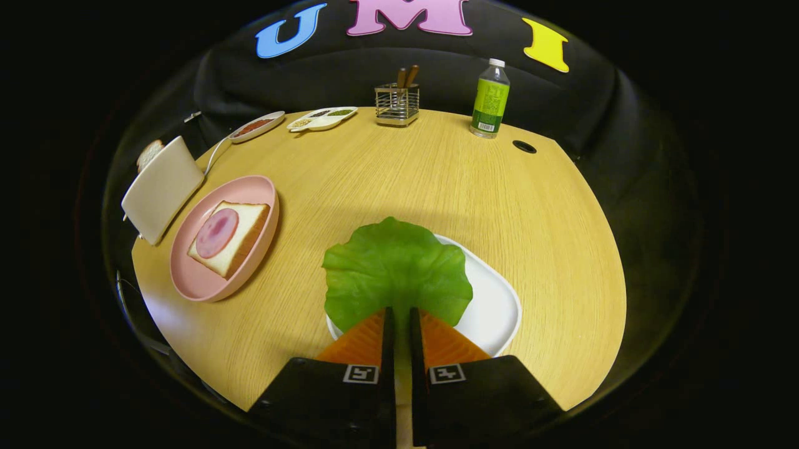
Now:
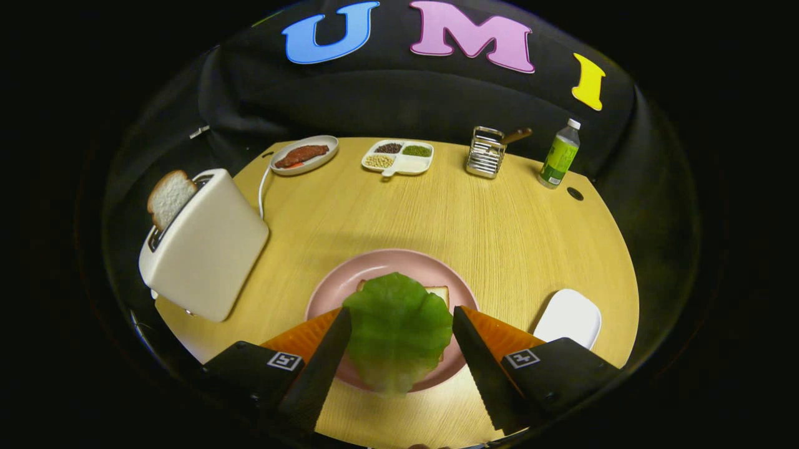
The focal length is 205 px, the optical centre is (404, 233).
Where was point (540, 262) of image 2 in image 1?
[406, 198]
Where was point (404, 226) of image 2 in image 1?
[284, 167]
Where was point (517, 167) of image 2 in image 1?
[448, 120]
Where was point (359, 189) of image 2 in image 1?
[275, 146]
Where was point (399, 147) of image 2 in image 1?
[327, 112]
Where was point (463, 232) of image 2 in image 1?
[328, 169]
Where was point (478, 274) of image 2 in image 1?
[313, 203]
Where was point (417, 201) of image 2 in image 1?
[310, 149]
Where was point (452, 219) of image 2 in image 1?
[327, 159]
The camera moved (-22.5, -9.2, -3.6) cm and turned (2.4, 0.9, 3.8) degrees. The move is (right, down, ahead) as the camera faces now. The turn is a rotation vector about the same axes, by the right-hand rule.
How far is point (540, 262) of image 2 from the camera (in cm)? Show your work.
In image 1: (406, 198)
Lens distortion: too large to triangulate
Estimated depth ≈ 27.7 cm
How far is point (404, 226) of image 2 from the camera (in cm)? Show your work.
In image 1: (284, 167)
Lens distortion: too large to triangulate
Estimated depth ≈ 33.7 cm
